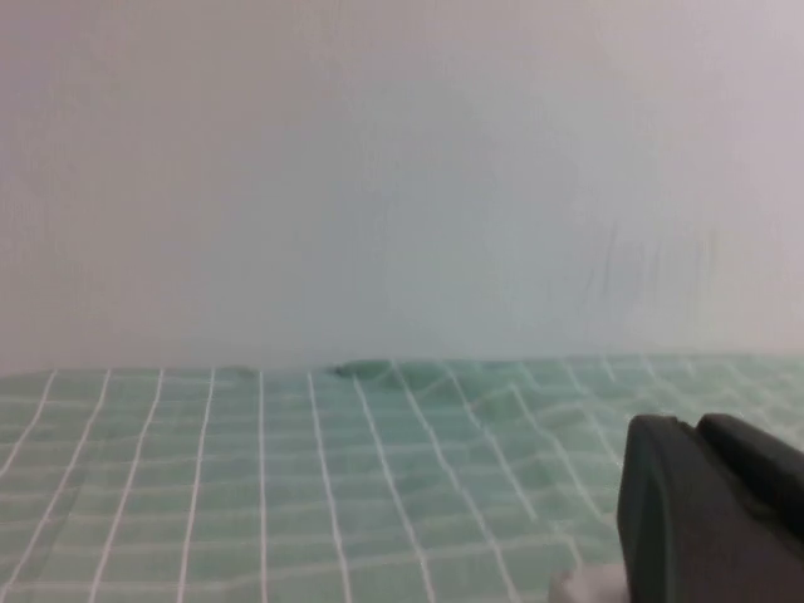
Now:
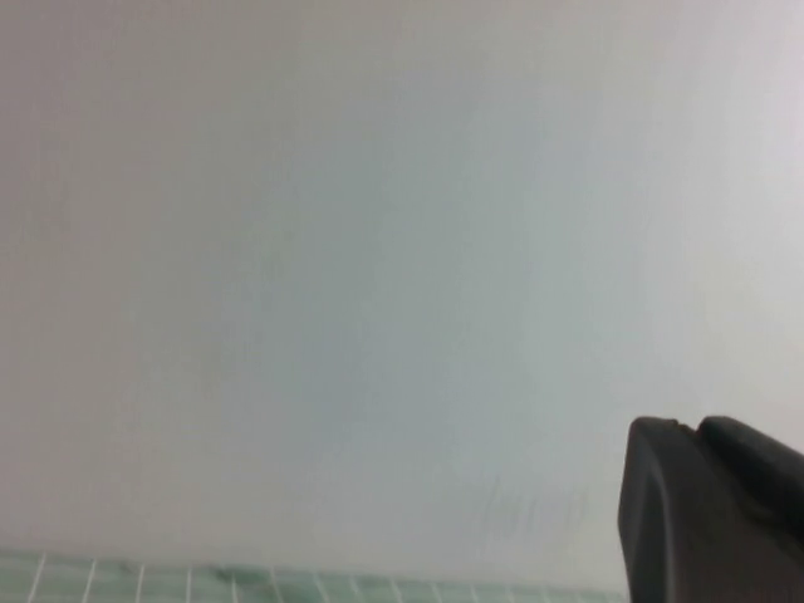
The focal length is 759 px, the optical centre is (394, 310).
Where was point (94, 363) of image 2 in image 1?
[172, 154]
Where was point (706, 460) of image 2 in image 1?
on the gripper
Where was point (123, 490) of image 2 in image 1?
[227, 292]
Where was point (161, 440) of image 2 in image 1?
[254, 233]
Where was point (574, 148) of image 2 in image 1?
out of view
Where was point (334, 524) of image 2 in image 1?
[446, 306]
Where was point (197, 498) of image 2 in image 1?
[302, 292]
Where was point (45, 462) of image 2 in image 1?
[145, 271]
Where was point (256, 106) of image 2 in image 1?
out of view
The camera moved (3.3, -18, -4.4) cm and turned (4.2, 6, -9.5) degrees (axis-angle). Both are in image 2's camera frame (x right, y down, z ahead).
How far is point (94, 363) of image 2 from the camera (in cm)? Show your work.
In image 1: (172, 154)
Lens distortion: small
Corrected for the turn = (172, 154) rotated by (-4.2, -6, 9.5) degrees = (112, 165)
Shift in y = 165 - 363 = -198 px
Pixels from centre = 165 - 310 = -145 px
Depth = (focal length * move down - pixels from centre * move ahead) / shift = (759 * (-18) - (-145) * (-4.4)) / (-198) = (-13662 - 638) / (-198) = -14300 / (-198) = 72.2 cm
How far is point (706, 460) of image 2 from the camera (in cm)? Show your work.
In image 1: it moves with the camera, so can't triangulate
Depth ≈ 9.9 cm
